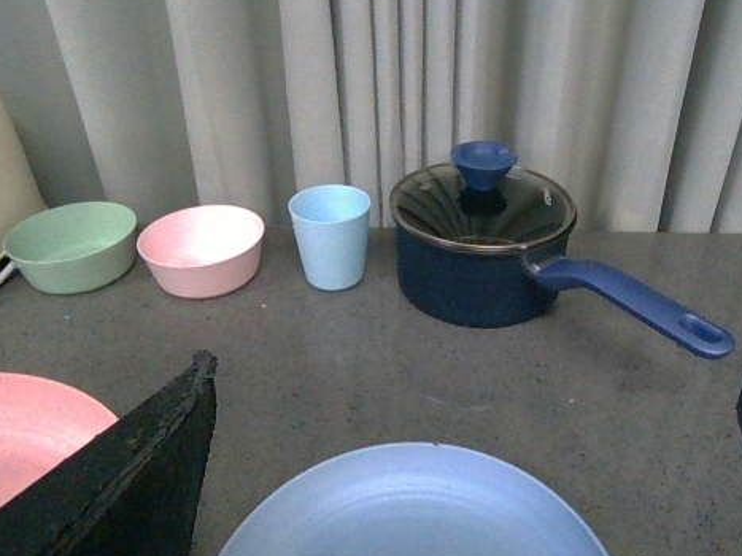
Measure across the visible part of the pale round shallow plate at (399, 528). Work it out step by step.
Real size ≈ 19.8 cm
Opposite edges: (237, 528), (590, 528)
Apparent size = 590 - 237 = 353 px
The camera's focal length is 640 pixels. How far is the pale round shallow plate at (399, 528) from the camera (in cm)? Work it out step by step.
Distance from the camera = focal length · real size / apparent size = 640 · 19.8 / 353 = 35.9 cm
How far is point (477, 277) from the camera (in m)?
0.530
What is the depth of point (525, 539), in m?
0.369
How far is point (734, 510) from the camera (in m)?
0.399
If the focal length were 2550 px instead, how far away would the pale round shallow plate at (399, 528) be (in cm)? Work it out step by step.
Distance from the camera = focal length · real size / apparent size = 2550 · 19.8 / 353 = 143.0 cm
